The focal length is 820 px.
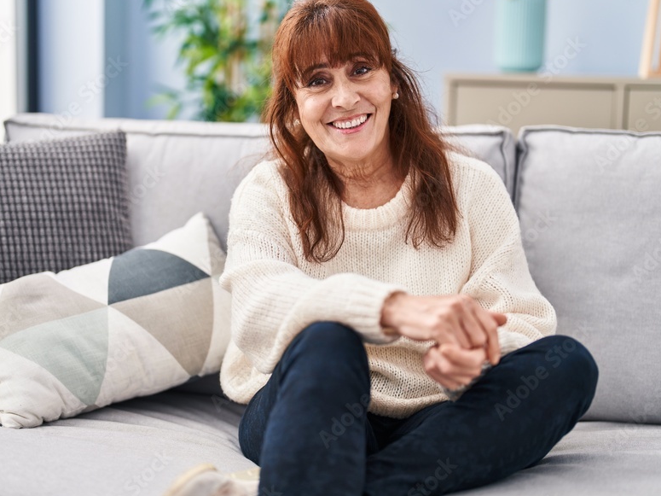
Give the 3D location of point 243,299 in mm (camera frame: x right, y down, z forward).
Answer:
(-138, 81, 1301)

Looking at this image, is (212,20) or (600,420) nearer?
(600,420)

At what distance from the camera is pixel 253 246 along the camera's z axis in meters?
1.37

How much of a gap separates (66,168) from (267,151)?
1.33 ft

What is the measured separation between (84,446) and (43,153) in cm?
65

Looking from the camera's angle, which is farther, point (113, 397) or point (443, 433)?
point (113, 397)

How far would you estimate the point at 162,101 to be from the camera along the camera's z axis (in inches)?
136

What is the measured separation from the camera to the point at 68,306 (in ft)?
4.80

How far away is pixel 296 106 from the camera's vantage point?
1520 millimetres

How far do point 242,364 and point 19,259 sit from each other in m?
0.48

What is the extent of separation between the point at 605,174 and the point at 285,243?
2.09 feet

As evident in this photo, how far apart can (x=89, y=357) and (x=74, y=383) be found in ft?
0.17

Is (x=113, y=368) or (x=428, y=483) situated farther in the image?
(x=113, y=368)

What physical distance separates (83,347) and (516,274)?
761 millimetres

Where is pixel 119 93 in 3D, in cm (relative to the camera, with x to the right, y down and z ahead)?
(-93, -68, 360)

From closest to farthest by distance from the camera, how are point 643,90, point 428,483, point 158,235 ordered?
1. point 428,483
2. point 158,235
3. point 643,90

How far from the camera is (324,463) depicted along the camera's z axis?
3.36ft

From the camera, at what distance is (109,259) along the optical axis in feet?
5.17

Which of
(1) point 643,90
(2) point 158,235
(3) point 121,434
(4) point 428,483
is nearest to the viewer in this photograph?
(4) point 428,483

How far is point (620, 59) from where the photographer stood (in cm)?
336

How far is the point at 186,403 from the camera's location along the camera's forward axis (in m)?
1.61

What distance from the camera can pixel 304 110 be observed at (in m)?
1.42

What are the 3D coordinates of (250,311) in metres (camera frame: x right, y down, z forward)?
(-0.12, 0.10, 1.27)
